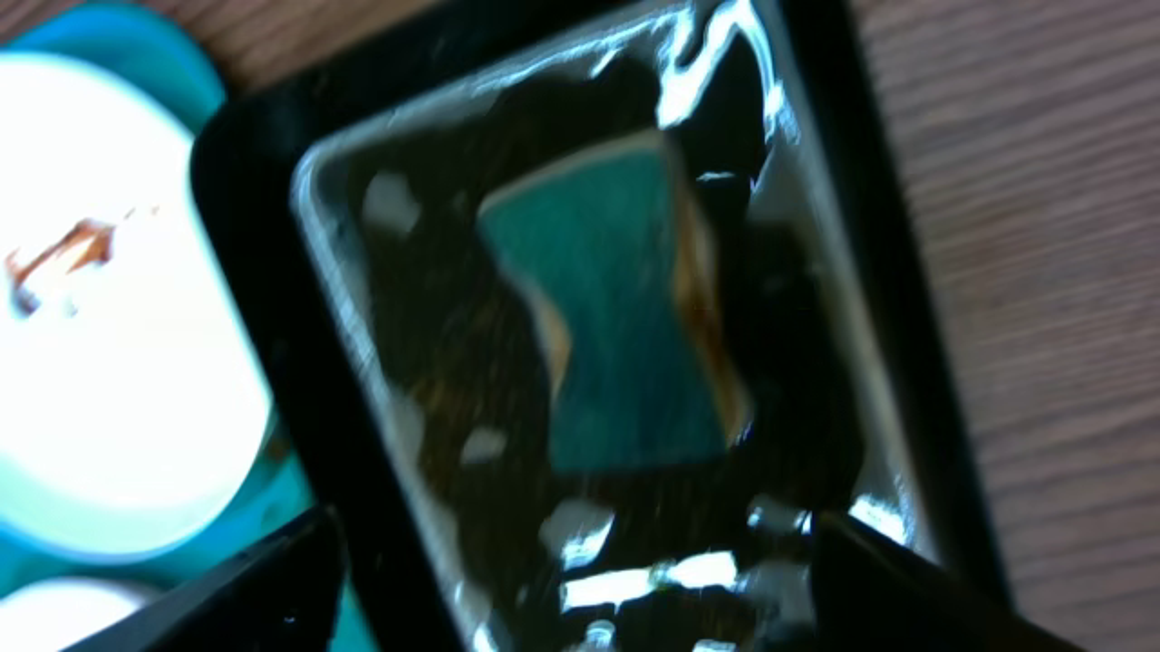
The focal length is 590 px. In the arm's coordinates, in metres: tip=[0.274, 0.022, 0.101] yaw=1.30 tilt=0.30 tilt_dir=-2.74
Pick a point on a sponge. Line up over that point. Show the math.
Sponge: at (617, 310)
Where the gripper would land: (627, 389)
Offset right in the image ≈ -0.004 m
Offset up in the image ≈ 0.024 m
Image right, in the arm's axes = (cos(yaw), sin(yaw)) = (cos(1.30), sin(1.30)) = (0.267, 0.964)
Image up, in the arm's axes = (-sin(yaw), cos(yaw)) = (-0.964, 0.267)
Move = offset right × image right + offset up × image up = -0.004 × (0.267, 0.964) + 0.024 × (-0.964, 0.267) = (-0.024, 0.003) m
New position = tip + move = (0.274, 0.022) + (-0.024, 0.003) = (0.250, 0.025) m
Distance to move = √((-0.024)² + 0.003²) = 0.024 m
Lined up before the move (within 0.02 m)? 0.024 ≥ 0.02, so no
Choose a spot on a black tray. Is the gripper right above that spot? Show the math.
Black tray: at (245, 200)
Where the gripper would land: (627, 389)
Offset right in the image ≈ -0.125 m
Offset up in the image ≈ 0.055 m
Image right, in the arm's axes = (cos(yaw), sin(yaw)) = (cos(1.30), sin(1.30)) = (0.267, 0.964)
Image up, in the arm's axes = (-sin(yaw), cos(yaw)) = (-0.964, 0.267)
Move = offset right × image right + offset up × image up = -0.125 × (0.267, 0.964) + 0.055 × (-0.964, 0.267) = (-0.086, -0.106) m
New position = tip + move = (0.274, 0.022) + (-0.086, -0.106) = (0.188, -0.084) m
Distance to move = √((-0.086)² + (-0.106)²) = 0.136 m
Lined up (within 0.02 m)? 0.136 ≥ 0.02, so no
